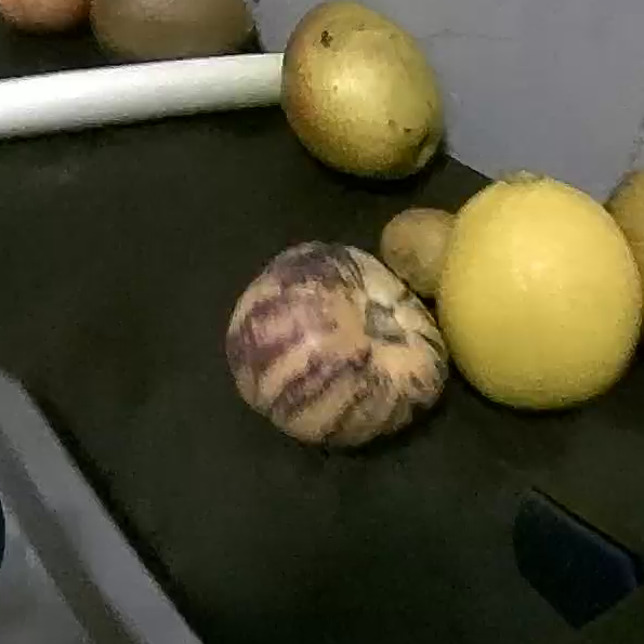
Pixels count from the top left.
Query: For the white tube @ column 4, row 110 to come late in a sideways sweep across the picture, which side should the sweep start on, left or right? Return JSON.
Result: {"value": "right"}
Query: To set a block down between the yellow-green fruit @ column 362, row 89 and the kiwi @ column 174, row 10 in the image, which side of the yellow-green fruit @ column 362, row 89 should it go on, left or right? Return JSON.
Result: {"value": "left"}
